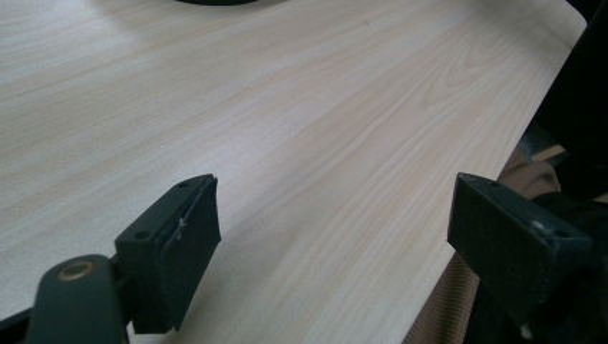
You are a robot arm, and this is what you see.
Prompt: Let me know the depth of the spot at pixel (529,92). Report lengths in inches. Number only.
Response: 11.3

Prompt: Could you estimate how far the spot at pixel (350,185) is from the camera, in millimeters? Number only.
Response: 170

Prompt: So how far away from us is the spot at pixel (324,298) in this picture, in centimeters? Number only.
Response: 13.8

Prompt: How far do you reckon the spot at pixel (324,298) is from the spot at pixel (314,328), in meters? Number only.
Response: 0.013

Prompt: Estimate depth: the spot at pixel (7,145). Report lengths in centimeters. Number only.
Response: 12.2

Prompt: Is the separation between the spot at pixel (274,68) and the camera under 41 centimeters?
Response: Yes.

